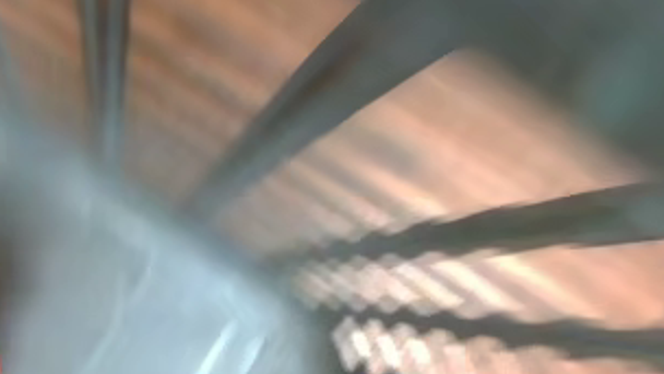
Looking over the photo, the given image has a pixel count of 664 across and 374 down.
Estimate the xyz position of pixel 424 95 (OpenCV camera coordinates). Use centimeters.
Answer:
(4.5, -4.5, 34.9)

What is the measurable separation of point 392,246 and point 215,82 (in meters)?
0.113

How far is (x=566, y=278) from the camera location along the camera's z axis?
0.361m

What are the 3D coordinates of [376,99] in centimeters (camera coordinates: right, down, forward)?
(2.1, -4.2, 34.3)

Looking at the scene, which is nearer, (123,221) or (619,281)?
(123,221)

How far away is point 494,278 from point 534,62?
0.112m

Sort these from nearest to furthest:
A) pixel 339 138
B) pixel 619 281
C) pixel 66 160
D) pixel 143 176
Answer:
pixel 66 160
pixel 143 176
pixel 339 138
pixel 619 281

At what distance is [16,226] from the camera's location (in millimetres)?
283

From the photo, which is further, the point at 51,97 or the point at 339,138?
the point at 339,138

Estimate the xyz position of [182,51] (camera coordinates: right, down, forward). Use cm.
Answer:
(-6.9, -6.2, 32.1)

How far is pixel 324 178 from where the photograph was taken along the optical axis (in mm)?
333

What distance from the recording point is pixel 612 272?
36.8 centimetres

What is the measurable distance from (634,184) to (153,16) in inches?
10.08

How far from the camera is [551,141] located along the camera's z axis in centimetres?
36.5

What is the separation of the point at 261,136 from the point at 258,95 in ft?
0.064

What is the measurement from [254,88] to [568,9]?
0.173m

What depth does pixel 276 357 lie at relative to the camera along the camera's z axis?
0.304 m

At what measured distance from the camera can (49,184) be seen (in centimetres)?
28.7

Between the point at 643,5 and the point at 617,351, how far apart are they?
7.18 inches

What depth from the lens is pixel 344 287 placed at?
33.1 centimetres

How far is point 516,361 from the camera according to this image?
351mm

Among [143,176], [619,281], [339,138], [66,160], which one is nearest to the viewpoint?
[66,160]

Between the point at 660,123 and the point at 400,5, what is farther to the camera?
the point at 660,123
